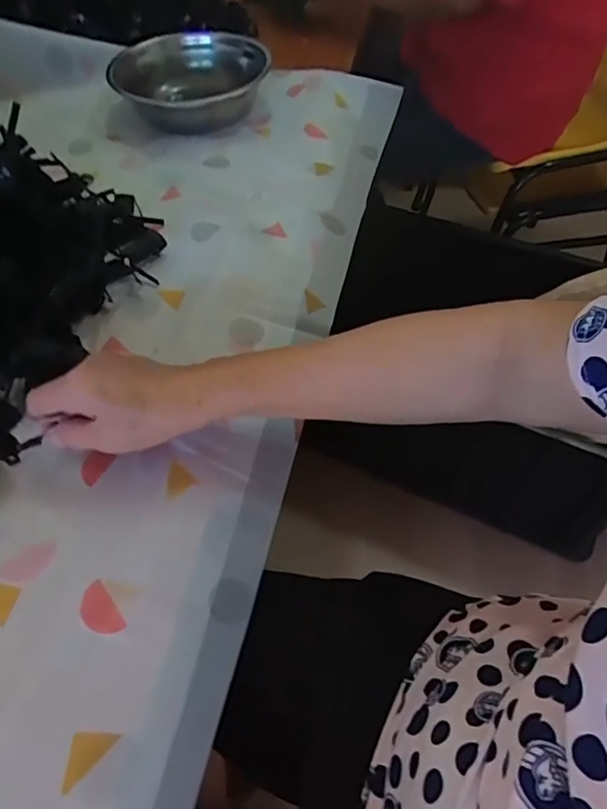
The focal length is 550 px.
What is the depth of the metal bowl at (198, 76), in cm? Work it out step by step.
Edges: (105, 74), (269, 69)
Actual size ~ 22.1 cm
Size in the image = sqrt((269 - 105)**2 + (74 - 69)**2) = 164 px
Distance = focal length * actual size / size in the image = 550 * 22.1 / 164 = 74.1 cm
